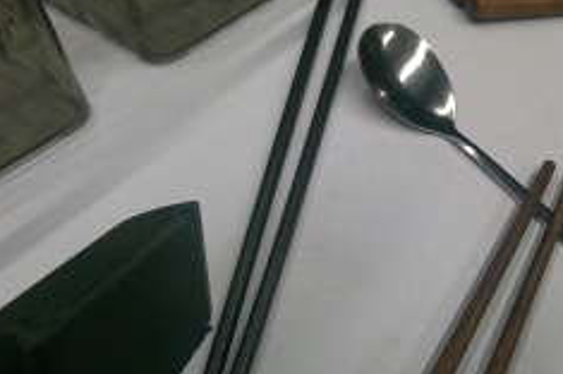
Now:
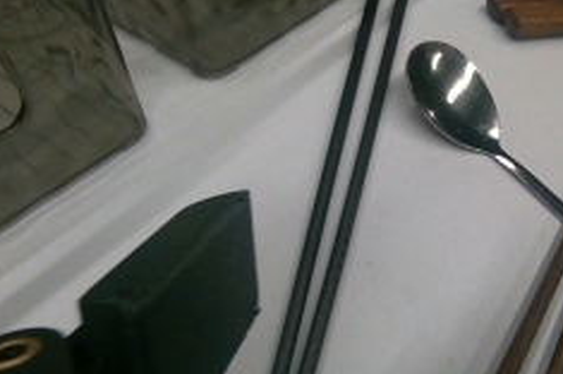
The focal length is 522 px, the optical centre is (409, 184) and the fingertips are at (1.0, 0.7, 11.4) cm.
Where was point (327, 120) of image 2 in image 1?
[278, 104]
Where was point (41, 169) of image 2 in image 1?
out of view
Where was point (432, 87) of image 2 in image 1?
[383, 67]
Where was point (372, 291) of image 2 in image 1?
[317, 274]
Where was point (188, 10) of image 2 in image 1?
out of view
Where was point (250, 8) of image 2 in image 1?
out of view
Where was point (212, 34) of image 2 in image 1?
[160, 19]
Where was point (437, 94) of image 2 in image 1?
[389, 75]
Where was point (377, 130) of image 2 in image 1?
[329, 114]
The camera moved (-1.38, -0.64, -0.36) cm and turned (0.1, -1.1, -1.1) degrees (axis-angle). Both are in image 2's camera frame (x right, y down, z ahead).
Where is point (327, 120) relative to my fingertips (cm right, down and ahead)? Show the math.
Match in image 1: (278, 104)
Lens distortion: small
Corrected for the turn = (278, 104) rotated by (-0.1, 1.1, 1.1) degrees = (290, 103)
Shift in x = 290 - 327 = -37 px
Pixels from centre = 290 - 409 = -119 px
Depth = (focal length · move right - pixels from centre · move ahead) / shift = (522 · (-1.38) - (-119) · (-0.36)) / (-37) = (-720.36 - 42.84) / (-37) = -763.2 / (-37) = 20.6 cm
Right of the camera = (x - centre x) · depth / focal length = (327 - 409) · 20.6 / 522 = -3.2 cm
Down from the camera = (y - centre y) · depth / focal length = (120 - 184) · 20.6 / 522 = -2.5 cm
From the fingertips = (right, down, depth) - fingertips = (-3.2, -2.5, 20.6) - (1.0, 0.7, 11.4) = (-4.2, -3.2, 9.2) cm
If I closed now, would that point be between the fingertips? no
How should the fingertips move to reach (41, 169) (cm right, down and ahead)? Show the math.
Match in image 1: out of view, so can't triangulate
Estimated depth ≈ 16.3 cm
Right of the camera = (x - centre x) · depth / focal length = (41 - 409) · 16.3 / 522 = -11.5 cm
Down from the camera = (y - centre y) · depth / focal length = (169 - 184) · 16.3 / 522 = -0.5 cm
From the fingertips = (right, down, depth) - fingertips = (-11.5, -0.5, 16.3) - (1.0, 0.7, 11.4) = (-12.5, -1.2, 4.9) cm
If I closed now, would that point be between the fingertips? no
